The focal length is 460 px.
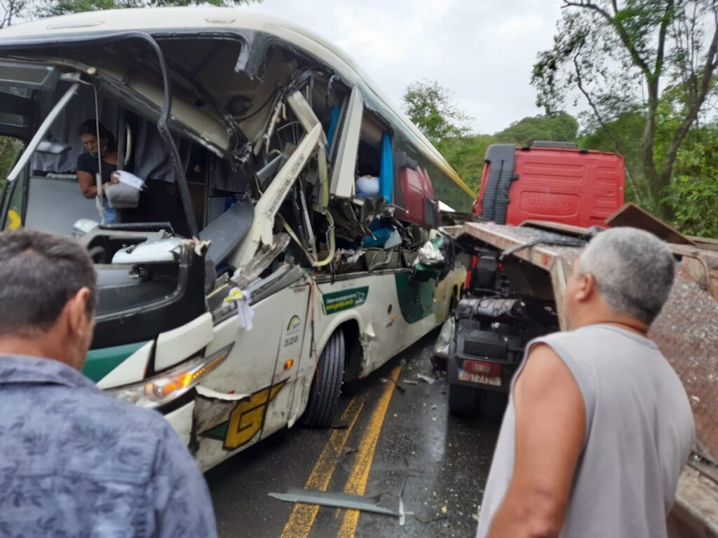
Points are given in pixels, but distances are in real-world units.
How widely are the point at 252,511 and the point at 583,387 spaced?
8.25 ft

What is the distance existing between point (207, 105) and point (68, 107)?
132 centimetres

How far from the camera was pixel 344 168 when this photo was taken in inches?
147

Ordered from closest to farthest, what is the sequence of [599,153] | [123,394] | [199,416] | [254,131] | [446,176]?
[123,394]
[199,416]
[254,131]
[599,153]
[446,176]

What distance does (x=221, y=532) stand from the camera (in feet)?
8.70

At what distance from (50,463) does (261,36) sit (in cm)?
260

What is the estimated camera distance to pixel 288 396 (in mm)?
3275

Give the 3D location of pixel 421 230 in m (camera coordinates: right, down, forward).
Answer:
(0.91, -0.56, 6.76)

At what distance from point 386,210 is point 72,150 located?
282 centimetres

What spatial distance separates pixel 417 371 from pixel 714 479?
460 cm

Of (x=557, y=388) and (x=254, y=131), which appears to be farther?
(x=254, y=131)

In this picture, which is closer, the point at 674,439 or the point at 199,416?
the point at 674,439

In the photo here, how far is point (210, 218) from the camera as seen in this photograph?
387 centimetres

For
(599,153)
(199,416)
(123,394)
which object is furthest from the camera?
(599,153)

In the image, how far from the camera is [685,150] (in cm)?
948

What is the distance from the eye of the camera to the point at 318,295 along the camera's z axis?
11.4 ft

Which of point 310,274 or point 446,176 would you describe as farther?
point 446,176

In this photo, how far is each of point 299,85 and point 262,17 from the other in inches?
21.8

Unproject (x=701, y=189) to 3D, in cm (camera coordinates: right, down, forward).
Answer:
(603, -140, 806)

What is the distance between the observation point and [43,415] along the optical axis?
0.79 meters

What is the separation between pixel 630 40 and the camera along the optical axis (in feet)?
31.6

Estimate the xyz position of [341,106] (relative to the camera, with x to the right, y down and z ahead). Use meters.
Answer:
(-0.15, -1.39, 3.92)

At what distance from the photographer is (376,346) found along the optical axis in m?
4.79
